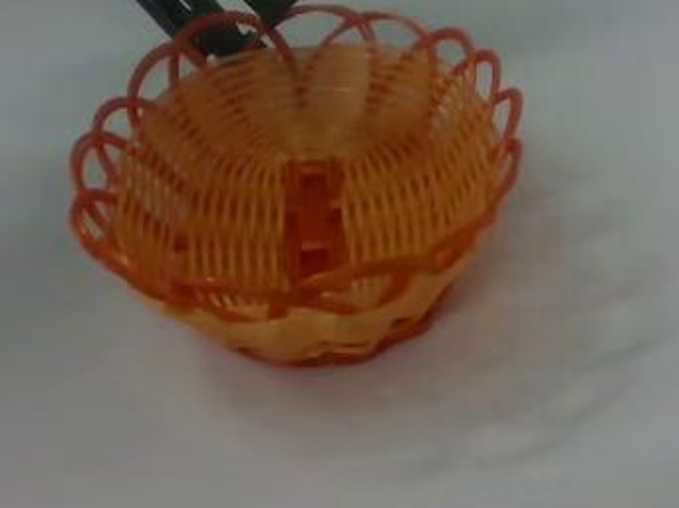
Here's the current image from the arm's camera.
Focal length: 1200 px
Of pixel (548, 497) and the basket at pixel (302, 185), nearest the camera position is pixel (548, 497).
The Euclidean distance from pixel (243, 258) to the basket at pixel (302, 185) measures four centimetres.
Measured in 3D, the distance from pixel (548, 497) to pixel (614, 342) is six centimetres.
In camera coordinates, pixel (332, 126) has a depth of forty-one centimetres.
